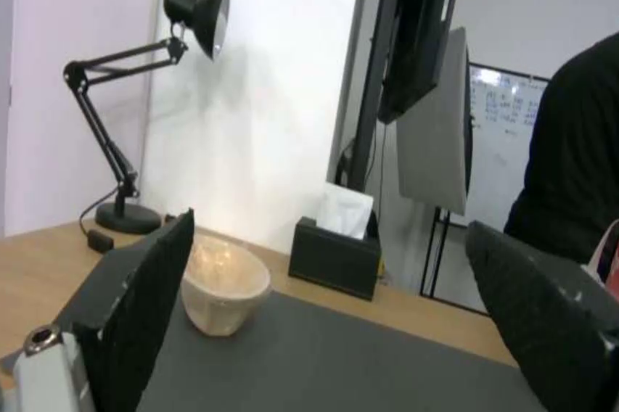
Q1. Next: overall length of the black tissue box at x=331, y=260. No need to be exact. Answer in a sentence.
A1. At full length, the black tissue box at x=331, y=260 measures close to 19 centimeters.

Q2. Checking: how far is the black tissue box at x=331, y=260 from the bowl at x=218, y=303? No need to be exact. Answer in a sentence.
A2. The distance separating the black tissue box at x=331, y=260 and the bowl at x=218, y=303 is roughly 38 centimeters.

